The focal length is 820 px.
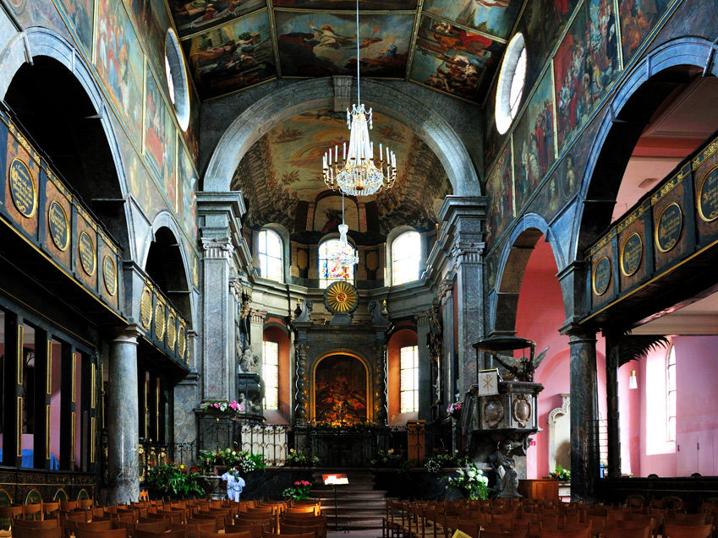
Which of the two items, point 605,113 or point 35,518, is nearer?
point 35,518

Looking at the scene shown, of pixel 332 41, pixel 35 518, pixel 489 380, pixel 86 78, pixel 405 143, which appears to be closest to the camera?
pixel 35 518

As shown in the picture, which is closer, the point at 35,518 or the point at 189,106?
the point at 35,518

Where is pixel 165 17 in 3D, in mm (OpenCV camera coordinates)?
(-4055, -5274, 17118)

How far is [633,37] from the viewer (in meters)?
12.0

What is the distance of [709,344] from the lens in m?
19.7

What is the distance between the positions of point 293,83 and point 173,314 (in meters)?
7.89

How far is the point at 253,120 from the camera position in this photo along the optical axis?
21846 mm

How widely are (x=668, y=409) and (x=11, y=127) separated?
18744 mm

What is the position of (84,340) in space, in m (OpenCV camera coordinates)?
(-4.47, 1.17, 13.21)

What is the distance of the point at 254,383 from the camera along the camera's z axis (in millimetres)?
25062

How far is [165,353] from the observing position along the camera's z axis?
16.3m

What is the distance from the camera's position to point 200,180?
2148cm

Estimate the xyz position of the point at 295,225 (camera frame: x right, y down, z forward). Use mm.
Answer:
(-2488, -1689, 32044)

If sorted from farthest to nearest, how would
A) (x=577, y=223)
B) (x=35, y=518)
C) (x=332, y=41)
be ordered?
1. (x=332, y=41)
2. (x=577, y=223)
3. (x=35, y=518)

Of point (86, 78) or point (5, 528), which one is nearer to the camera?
point (5, 528)

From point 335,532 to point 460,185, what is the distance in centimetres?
1029

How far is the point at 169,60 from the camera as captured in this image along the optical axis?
61.3ft

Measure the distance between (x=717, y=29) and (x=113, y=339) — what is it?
33.0 feet

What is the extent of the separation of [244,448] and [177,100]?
9087 millimetres

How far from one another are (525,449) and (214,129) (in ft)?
37.4

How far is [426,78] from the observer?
22.0 metres

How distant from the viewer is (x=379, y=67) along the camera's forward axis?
71.9 feet
